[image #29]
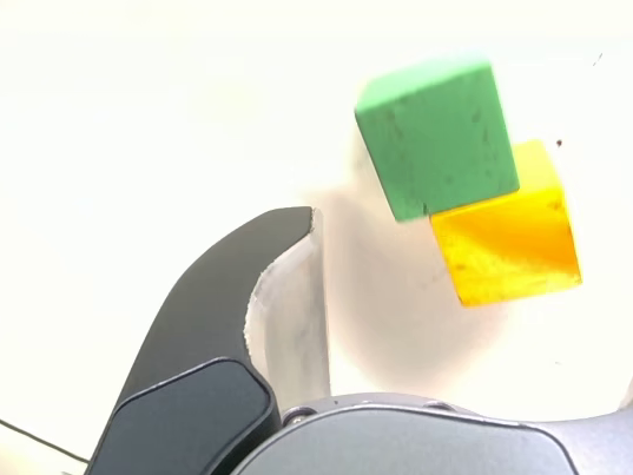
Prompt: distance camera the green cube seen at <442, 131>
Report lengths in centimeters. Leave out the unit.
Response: 13.6

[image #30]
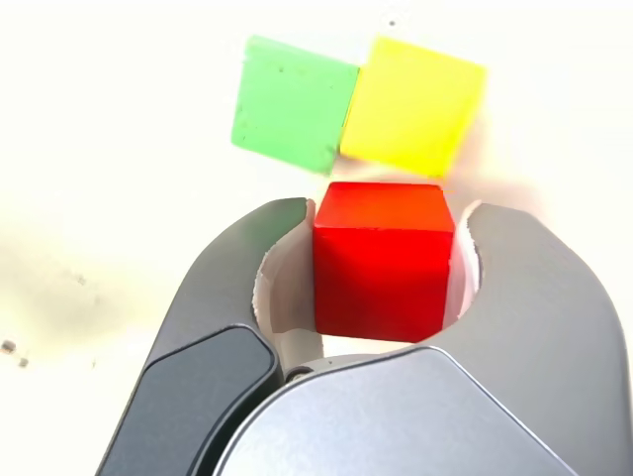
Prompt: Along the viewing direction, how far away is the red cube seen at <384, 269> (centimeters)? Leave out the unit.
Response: 10.5

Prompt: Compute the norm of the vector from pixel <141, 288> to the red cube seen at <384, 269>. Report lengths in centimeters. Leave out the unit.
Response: 18.7

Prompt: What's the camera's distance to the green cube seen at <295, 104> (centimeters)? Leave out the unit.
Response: 13.9

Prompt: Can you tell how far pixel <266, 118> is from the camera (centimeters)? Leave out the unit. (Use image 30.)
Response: 14.3

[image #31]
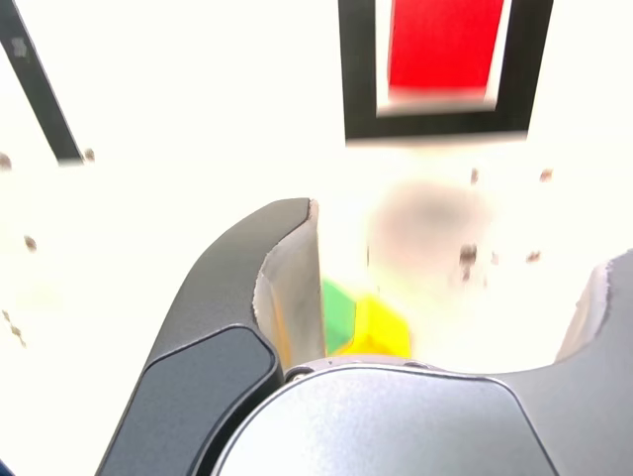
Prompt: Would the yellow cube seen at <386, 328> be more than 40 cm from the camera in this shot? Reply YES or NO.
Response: NO

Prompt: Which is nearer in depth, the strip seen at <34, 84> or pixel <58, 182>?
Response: strip seen at <34, 84>

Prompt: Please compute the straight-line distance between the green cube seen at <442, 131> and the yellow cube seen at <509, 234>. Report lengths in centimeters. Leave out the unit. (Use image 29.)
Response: 4.1

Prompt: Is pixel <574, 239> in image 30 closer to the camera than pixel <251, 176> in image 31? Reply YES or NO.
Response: YES

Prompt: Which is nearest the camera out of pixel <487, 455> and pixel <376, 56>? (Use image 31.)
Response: pixel <487, 455>

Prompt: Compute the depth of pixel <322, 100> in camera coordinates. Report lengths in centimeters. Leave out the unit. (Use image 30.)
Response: 13.7

